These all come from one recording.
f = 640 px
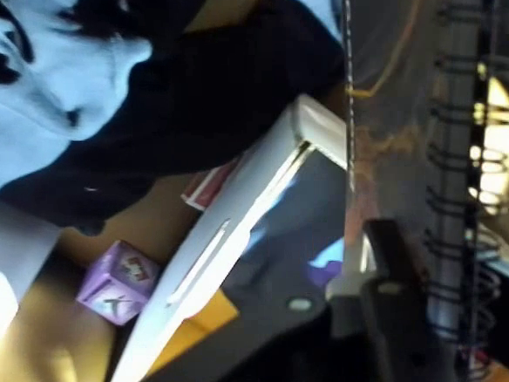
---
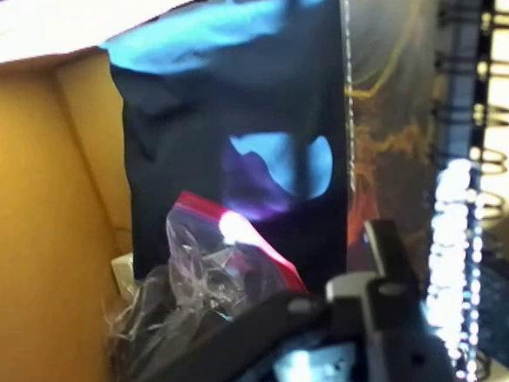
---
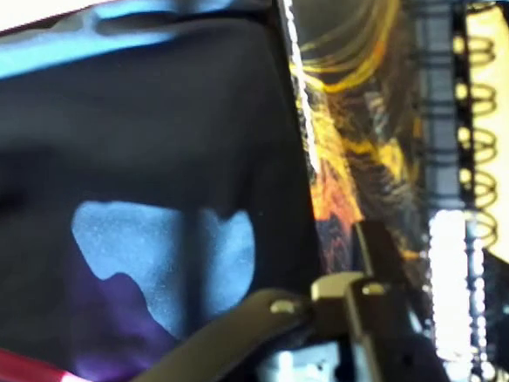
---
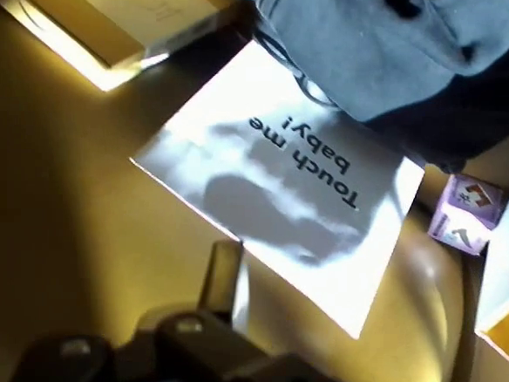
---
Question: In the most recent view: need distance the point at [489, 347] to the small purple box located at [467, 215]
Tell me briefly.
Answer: That's roughly 18.3 centimetres.

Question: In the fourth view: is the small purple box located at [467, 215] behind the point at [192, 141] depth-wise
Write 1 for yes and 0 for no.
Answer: 1

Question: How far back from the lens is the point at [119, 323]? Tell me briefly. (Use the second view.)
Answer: Approximately 56.9 centimetres.

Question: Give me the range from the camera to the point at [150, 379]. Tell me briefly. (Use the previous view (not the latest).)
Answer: The camera is 10.1 centimetres from the point at [150, 379].

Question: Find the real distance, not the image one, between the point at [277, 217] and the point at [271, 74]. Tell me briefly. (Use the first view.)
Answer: Estimated: 15.9 centimetres.

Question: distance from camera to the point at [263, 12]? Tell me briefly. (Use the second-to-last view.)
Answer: The camera is 36.0 centimetres from the point at [263, 12].

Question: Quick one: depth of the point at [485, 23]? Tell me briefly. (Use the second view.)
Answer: 12.4 centimetres, roughly.

